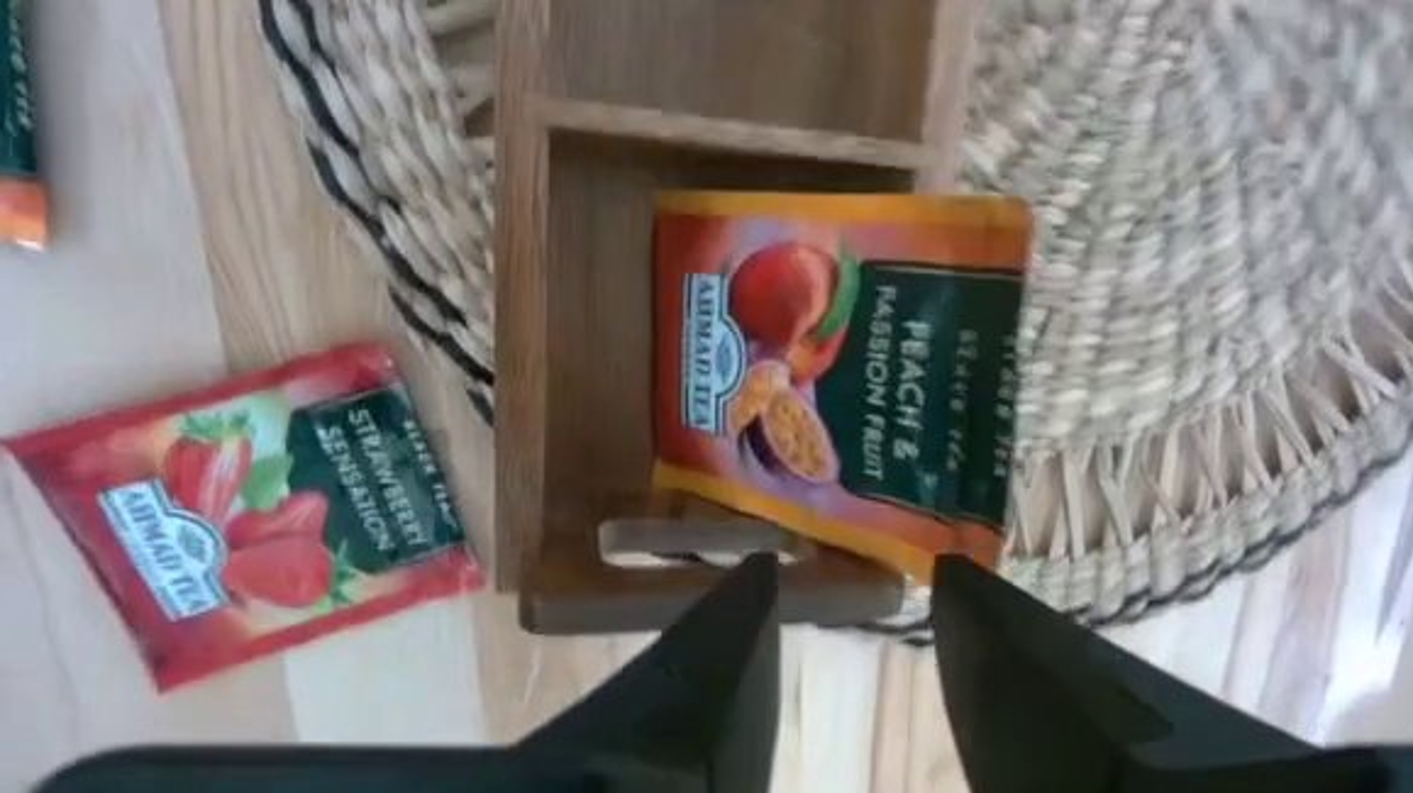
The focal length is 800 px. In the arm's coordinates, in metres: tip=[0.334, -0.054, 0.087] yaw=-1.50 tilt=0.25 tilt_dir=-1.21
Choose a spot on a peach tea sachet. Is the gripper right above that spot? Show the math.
Peach tea sachet: at (840, 381)
Going straight down, the gripper lands at: (781, 478)
Offset right in the picture: about 0.008 m
Offset up in the picture: about 0.020 m
Picture right, in the arm's axes = (cos(yaw), sin(yaw)) = (cos(-1.50), sin(-1.50)) = (0.071, -0.997)
Picture up, in the arm's axes = (-sin(yaw), cos(yaw)) = (0.997, 0.071)
Move = offset right * picture right + offset up * picture up = 0.008 * (0.071, -0.997) + 0.020 * (0.997, 0.071) = (0.021, -0.007) m
New position = tip + move = (0.334, -0.054) + (0.021, -0.007) = (0.355, -0.061) m
Length of the move = sqrt(0.021^2 + (-0.007)^2) = 0.022 m
Lined up (within 0.02 m)? 0.022 >= 0.02, so no
